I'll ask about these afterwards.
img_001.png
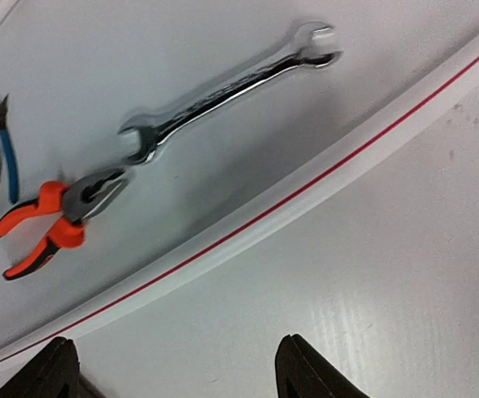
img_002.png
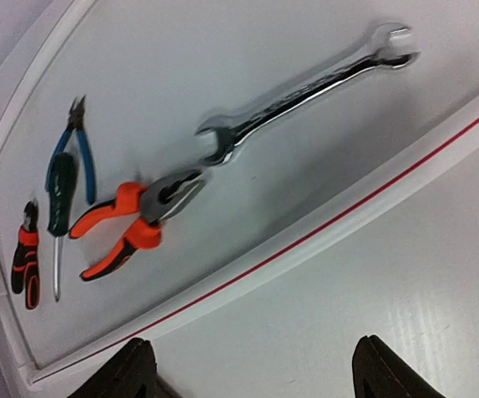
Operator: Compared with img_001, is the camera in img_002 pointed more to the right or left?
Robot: Left.
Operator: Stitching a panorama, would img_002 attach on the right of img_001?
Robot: No.
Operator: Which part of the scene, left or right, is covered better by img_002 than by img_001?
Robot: Left.
